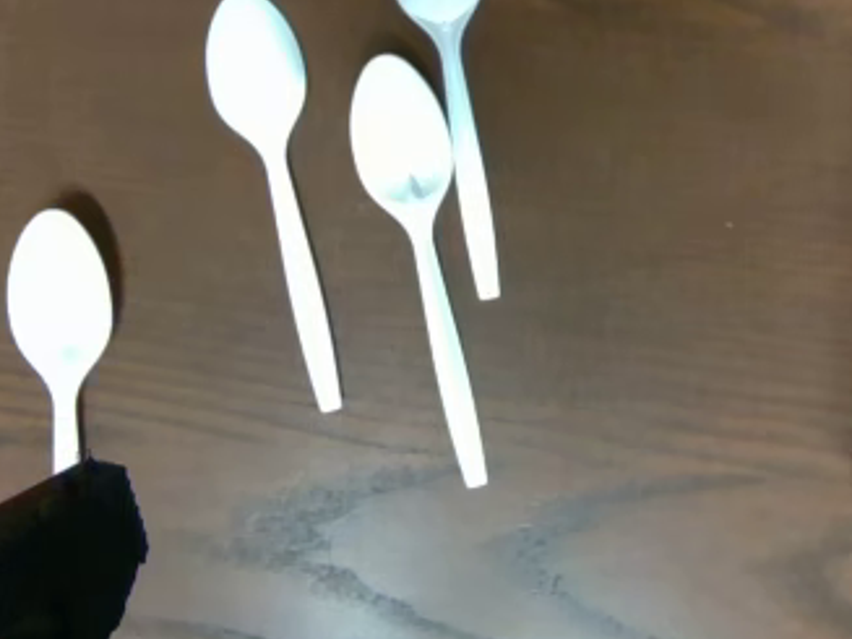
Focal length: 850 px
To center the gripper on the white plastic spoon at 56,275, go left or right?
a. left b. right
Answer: a. left
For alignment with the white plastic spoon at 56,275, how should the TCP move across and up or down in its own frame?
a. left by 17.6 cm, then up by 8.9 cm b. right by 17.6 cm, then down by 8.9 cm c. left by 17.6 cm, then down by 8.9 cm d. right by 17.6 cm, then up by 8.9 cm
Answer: c. left by 17.6 cm, then down by 8.9 cm
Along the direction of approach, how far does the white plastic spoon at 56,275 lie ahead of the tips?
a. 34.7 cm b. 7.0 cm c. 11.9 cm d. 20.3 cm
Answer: d. 20.3 cm
